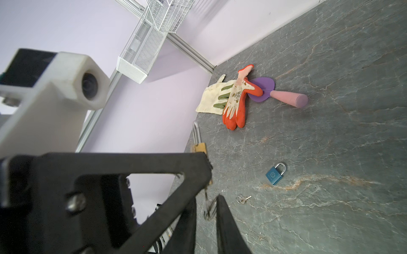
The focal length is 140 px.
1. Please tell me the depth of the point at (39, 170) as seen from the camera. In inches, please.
2.4 in
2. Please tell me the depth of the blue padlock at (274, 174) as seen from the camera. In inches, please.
11.2 in
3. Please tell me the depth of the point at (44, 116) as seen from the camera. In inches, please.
3.4 in
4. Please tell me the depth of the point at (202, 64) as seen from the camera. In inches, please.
31.6 in
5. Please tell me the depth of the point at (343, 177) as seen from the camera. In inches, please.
8.3 in
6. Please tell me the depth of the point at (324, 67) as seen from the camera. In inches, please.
11.8 in
